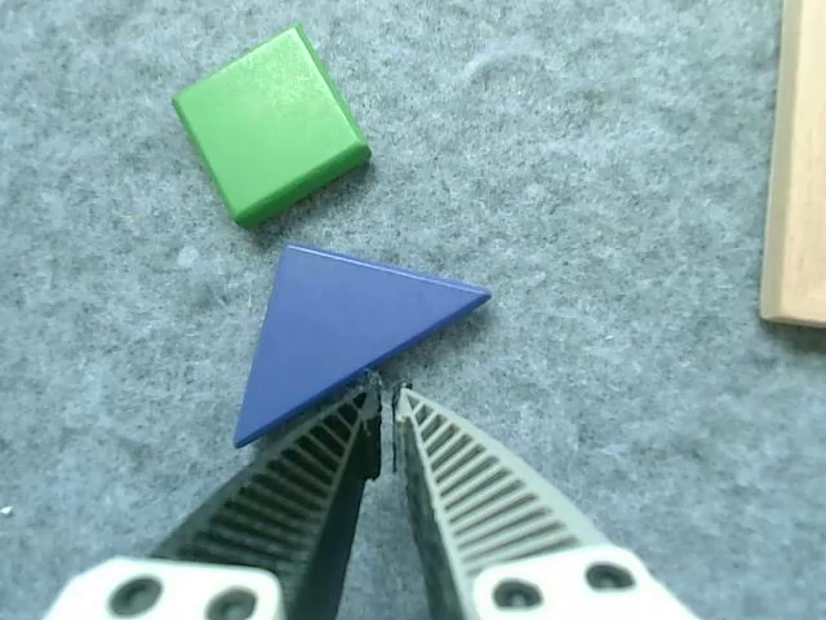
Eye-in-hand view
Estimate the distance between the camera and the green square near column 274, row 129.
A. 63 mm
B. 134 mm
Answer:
B.
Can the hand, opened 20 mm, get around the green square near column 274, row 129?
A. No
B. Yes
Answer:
A.
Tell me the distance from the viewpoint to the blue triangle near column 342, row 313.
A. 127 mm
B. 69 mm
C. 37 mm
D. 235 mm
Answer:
A.
